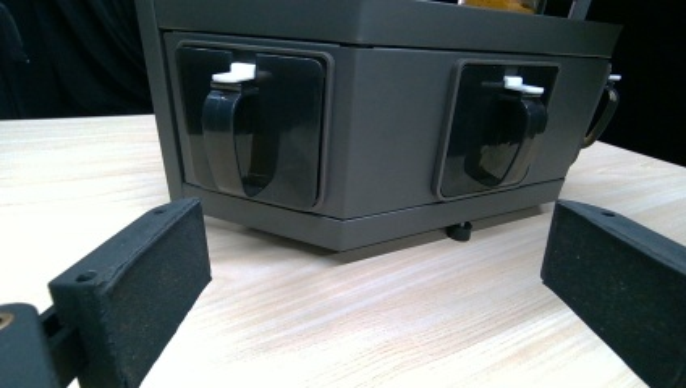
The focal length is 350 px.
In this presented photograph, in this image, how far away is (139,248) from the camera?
2.74 inches

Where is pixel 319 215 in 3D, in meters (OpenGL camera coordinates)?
(-0.013, -0.012, -0.204)

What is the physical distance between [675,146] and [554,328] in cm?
83.9

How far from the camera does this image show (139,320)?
0.225ft

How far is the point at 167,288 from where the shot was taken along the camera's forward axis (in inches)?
3.07

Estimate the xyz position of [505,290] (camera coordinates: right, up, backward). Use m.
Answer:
(0.097, -0.057, -0.208)

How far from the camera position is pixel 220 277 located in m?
0.200

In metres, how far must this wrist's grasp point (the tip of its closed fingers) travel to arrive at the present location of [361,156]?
0.078

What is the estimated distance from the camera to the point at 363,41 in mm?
160

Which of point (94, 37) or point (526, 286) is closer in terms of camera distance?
point (526, 286)

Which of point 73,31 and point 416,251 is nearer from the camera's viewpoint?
point 416,251

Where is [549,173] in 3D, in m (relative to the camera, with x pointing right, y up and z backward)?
(0.163, 0.017, -0.275)

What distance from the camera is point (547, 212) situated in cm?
31.2

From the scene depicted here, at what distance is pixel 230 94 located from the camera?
6.50 inches

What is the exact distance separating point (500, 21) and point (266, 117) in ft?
0.455

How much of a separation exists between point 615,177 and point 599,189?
6.7cm

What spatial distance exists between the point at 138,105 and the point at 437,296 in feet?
7.380

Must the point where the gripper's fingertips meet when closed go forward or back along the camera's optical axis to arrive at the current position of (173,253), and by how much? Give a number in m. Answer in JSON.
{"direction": "back", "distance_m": 0.033}

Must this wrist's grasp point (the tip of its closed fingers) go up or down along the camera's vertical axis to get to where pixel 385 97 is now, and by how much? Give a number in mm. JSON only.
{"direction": "up", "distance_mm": 57}

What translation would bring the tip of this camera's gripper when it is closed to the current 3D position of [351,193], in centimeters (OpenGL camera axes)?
(-0.4, 0.9, -8.0)

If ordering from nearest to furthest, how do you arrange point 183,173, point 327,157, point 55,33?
point 327,157 < point 183,173 < point 55,33

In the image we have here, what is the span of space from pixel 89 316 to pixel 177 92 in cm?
17.0

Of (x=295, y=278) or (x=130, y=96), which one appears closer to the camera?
(x=295, y=278)

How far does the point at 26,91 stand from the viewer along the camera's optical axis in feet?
4.322

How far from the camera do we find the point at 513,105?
0.661 feet

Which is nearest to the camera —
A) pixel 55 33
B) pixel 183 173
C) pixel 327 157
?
pixel 327 157

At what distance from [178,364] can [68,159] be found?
298 millimetres
